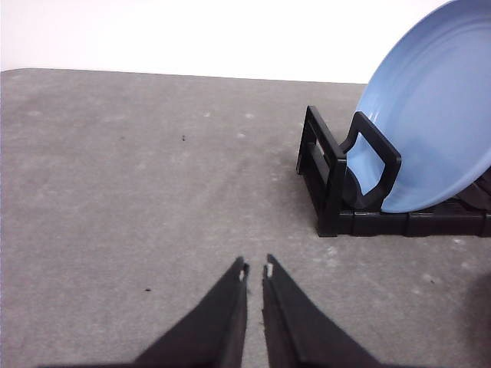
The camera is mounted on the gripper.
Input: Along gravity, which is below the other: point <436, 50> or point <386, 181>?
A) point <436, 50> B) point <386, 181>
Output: B
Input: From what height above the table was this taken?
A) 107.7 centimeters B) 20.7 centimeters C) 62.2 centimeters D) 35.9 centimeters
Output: B
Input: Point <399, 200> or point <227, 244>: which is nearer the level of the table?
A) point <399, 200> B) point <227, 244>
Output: B
